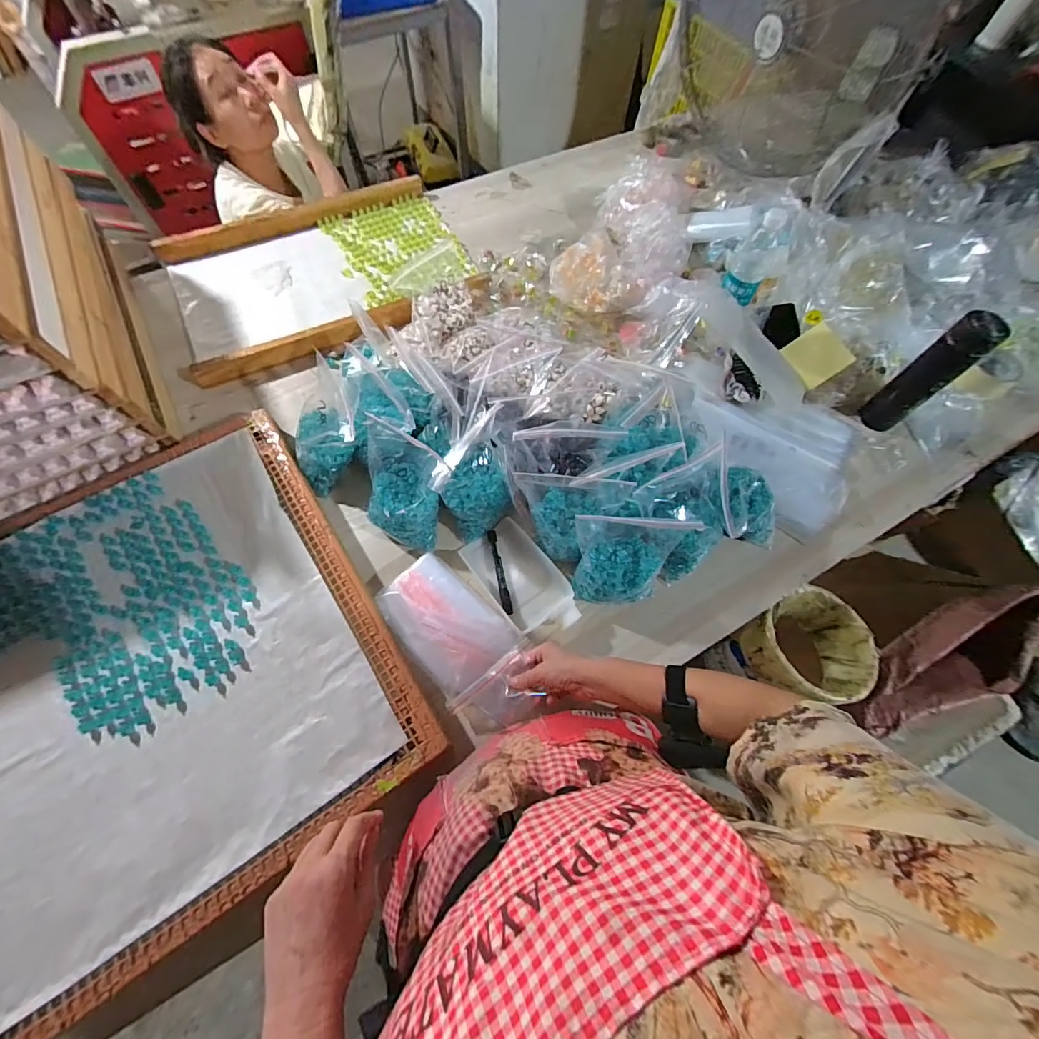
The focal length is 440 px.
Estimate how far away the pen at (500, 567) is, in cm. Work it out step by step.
Edges: (490, 530), (509, 616)
Real span across the line of sight ≈ 14.0 cm
Span in pixels = √((509 - 490)² + (616 - 530)²) = 88 px
Distance from the camera = focal length × real span / span in pixels = 440 × 14.0 / 88 = 70.0 cm
